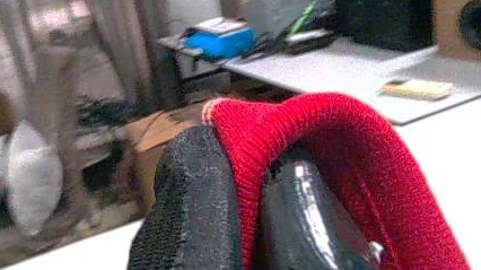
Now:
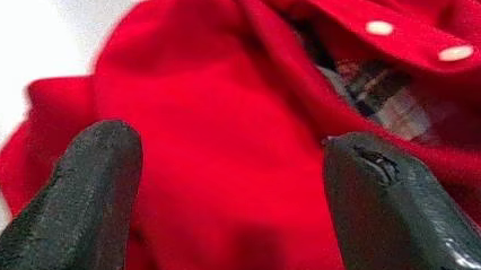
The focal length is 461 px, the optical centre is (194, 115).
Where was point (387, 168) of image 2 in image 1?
on the gripper
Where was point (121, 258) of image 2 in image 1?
on the gripper
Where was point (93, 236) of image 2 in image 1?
on the gripper
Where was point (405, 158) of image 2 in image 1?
on the gripper
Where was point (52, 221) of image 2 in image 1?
on the gripper
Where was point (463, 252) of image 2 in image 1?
on the gripper
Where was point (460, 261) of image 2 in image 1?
on the gripper
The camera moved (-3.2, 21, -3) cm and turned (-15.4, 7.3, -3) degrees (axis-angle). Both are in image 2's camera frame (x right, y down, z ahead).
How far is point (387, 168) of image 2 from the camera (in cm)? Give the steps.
Same point in image 1: it moves with the camera, so can't triangulate
Estimated depth ≈ 7.8 cm
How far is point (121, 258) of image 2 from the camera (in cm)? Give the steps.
Same point in image 1: it moves with the camera, so can't triangulate
Estimated depth ≈ 8.1 cm
